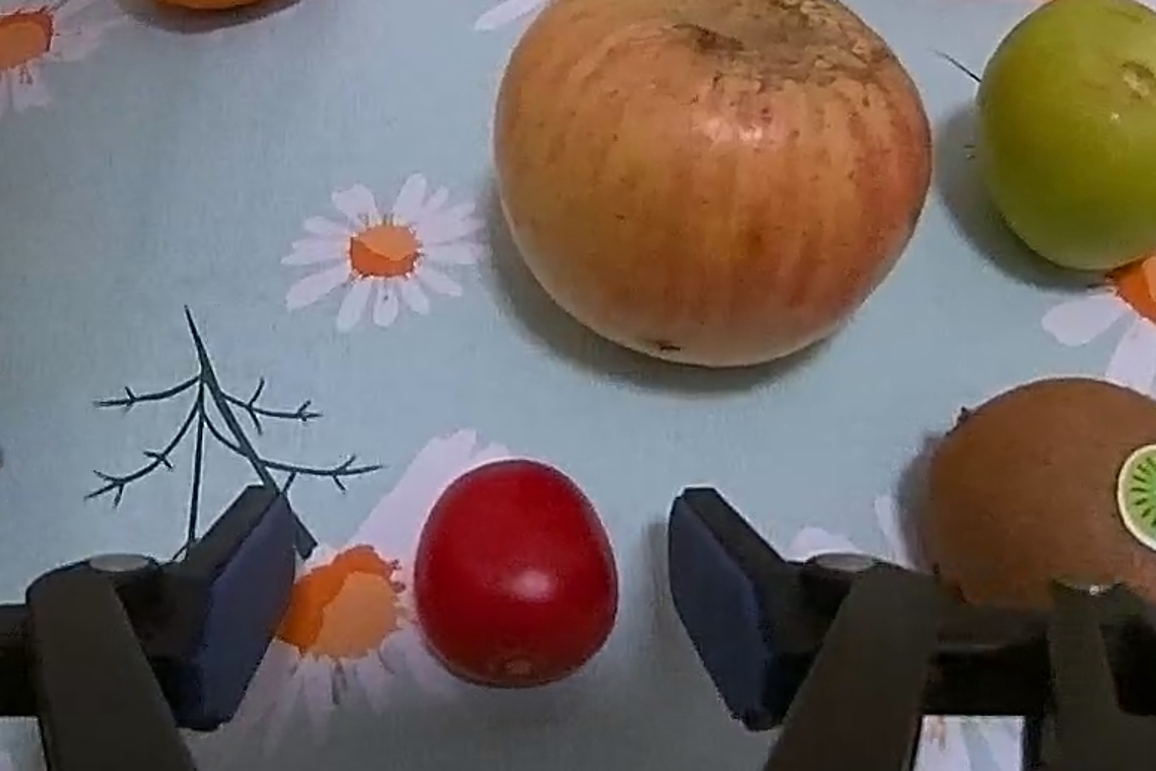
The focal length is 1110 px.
If the kiwi were moved slightly leftward in the frame, would it get farther from the red tomato at (512, 552) in the image?
A: yes
B: no
Answer:
B
From the camera's angle, does the kiwi head right if it's pushed at the red tomato at (512, 552)?
A: no
B: yes
Answer:
A
Suppose the image is mirrored across its vertical midline. Is the green apple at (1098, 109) then left or right of centre?
A: right
B: left
Answer:
B
Would turning the camera left swing it away from or toward the green apple?
A: away from
B: toward
Answer:
A
With image rows numbered from the top starting at zero, is the row number of the kiwi larger than that of the green apple?
A: no
B: yes
Answer:
B
